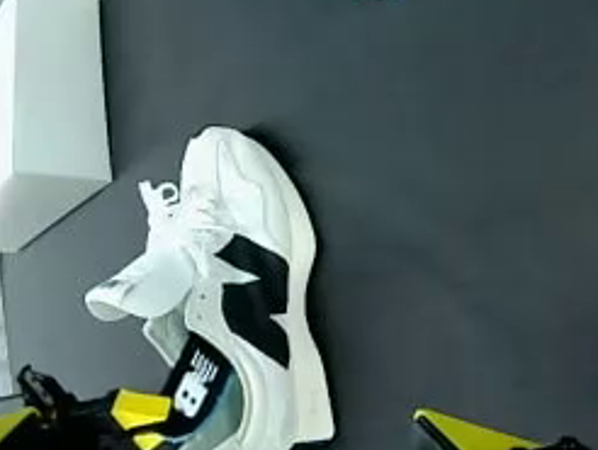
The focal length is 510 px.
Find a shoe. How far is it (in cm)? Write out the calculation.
Pixel: (237, 225)
Edges: (158, 188), (303, 442)
Apparent span = sqrt((303 - 158)^2 + (442 - 188)^2) = 292 px
Real span ≈ 24.0 cm
Depth = focal length * real span / apparent span = 510 * 24.0 / 292 = 41.9 cm
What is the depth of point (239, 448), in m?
0.35
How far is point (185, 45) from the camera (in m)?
0.55
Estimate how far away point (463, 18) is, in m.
0.32
